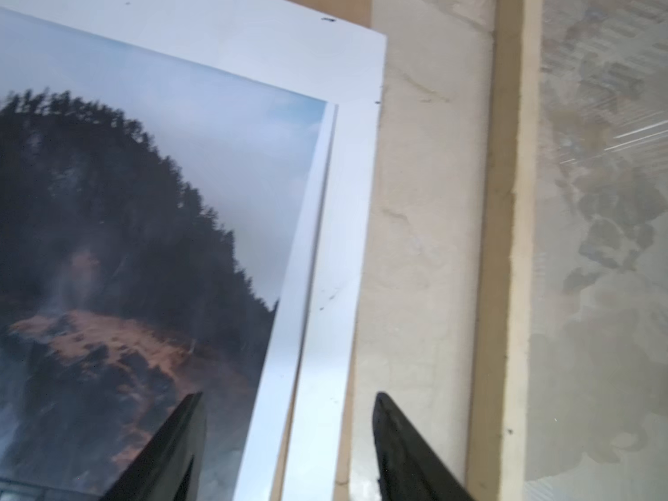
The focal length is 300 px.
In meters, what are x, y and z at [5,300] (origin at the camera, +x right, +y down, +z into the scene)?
(-0.141, 0.021, 0.108)

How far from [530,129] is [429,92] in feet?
0.205

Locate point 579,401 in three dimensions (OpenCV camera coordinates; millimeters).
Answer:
(148, 86, 214)

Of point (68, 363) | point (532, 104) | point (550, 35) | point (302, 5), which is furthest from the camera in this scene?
point (550, 35)

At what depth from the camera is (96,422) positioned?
0.118m

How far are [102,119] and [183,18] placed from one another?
0.065m

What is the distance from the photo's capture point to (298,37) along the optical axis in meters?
0.163

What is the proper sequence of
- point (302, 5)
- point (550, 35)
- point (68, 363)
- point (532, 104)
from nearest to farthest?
point (68, 363) < point (302, 5) < point (532, 104) < point (550, 35)

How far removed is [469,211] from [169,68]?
0.613 ft

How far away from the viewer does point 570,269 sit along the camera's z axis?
0.727 feet

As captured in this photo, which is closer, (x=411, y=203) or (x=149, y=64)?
(x=149, y=64)

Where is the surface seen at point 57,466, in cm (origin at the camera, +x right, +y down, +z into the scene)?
(-11.7, 8.6, 11.2)

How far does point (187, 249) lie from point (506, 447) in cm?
18.7

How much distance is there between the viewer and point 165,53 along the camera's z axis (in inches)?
5.40

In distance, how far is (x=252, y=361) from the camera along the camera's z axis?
5.65 inches

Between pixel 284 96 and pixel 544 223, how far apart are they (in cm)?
18.4

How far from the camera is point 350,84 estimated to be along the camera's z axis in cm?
17.2

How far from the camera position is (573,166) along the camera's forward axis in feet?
0.758

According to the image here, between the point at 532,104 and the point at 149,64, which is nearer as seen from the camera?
the point at 149,64

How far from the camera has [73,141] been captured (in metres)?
0.120

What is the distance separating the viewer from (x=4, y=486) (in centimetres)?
10.5

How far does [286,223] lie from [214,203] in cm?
3.8

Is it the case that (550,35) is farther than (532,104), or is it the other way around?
(550,35)
